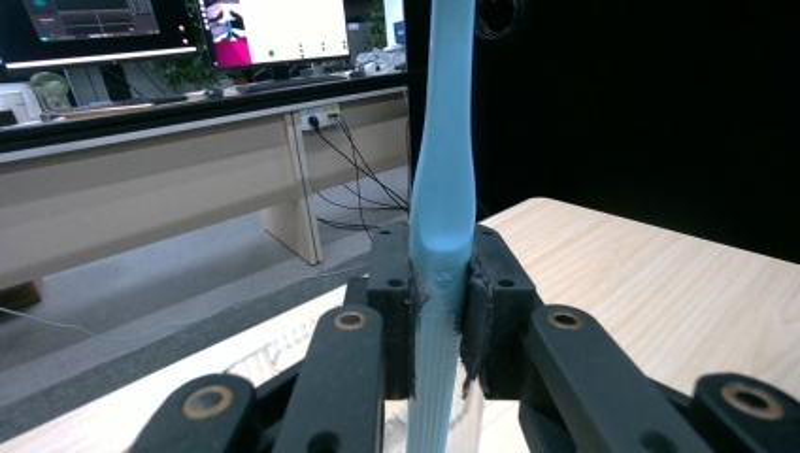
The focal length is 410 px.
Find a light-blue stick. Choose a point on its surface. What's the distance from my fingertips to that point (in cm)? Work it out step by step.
Where the fingertips would meet: at (437, 249), depth: about 11.2 cm
Light-blue stick: at (442, 197), depth: about 8.0 cm
Ahead = object depth - fingertip depth = 8.0 - 11.2 = -3.2 cm
Right of the fingertips: about -0.2 cm
Down from the fingertips: about -1.2 cm
Distance = sqrt(ahead^2 + right^2 + down^2) = sqrt((-3.2)^2 + (-0.2)^2 + (-1.2)^2) = 3.4 cm
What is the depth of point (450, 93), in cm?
7.3
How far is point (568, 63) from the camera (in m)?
1.09
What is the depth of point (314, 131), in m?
1.62
